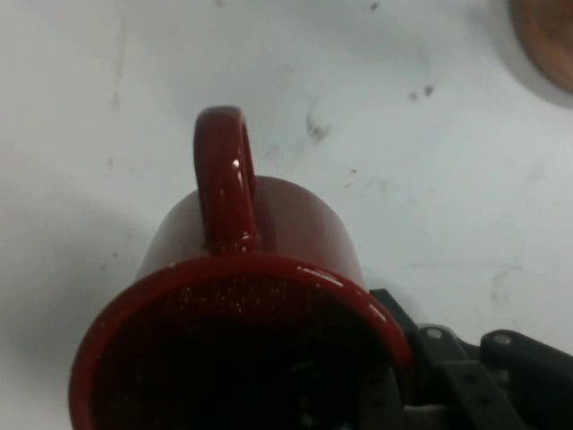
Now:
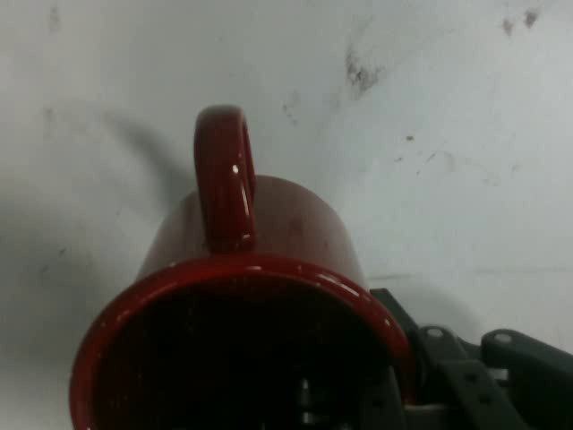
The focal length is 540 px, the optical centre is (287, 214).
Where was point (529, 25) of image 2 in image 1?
[428, 96]
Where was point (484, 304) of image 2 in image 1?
[418, 291]
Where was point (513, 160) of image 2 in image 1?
[427, 185]
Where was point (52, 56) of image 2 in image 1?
[114, 125]
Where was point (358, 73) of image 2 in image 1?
[315, 130]
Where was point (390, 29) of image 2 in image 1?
[335, 100]
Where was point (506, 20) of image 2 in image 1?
[412, 93]
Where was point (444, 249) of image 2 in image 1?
[384, 250]
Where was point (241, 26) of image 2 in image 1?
[236, 102]
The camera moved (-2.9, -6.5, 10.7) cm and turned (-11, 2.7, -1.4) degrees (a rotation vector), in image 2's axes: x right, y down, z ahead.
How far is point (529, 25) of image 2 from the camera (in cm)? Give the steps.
Match in image 1: (428, 96)
Lens distortion: small
Without the rotation = (428, 96) rotated by (11, -2.7, 1.4) degrees = (413, -13)
Shift in x = 413 - 529 = -116 px
Pixels from centre = 413 - 287 = 126 px
Depth = (focal length × move right - pixels from centre × move ahead) / shift = (540 × (-2.9) - 126 × 10.7) / (-116) = (-1566 - 1348.2) / (-116) = -2914.2 / (-116) = 25.1 cm
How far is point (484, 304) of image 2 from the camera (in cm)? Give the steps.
Match in image 1: (418, 291)
Lens distortion: small
Without the rotation = (418, 291) rotated by (11, -2.7, 1.4) degrees = (390, 189)
Shift in y = 189 - 304 = -115 px
Pixels from centre = 189 - 214 = -25 px
Depth = (focal length × move down - pixels from centre × move ahead) / shift = (540 × (-6.5) - (-25) × 10.7) / (-115) = (-3510 - (-267.5)) / (-115) = -3242.5 / (-115) = 28.2 cm
